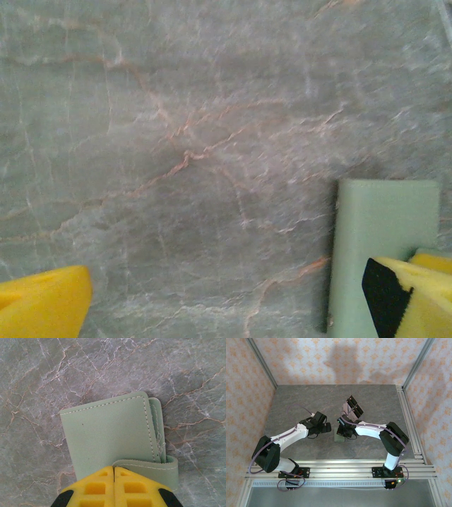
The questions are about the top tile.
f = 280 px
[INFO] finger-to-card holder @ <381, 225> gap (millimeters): 125
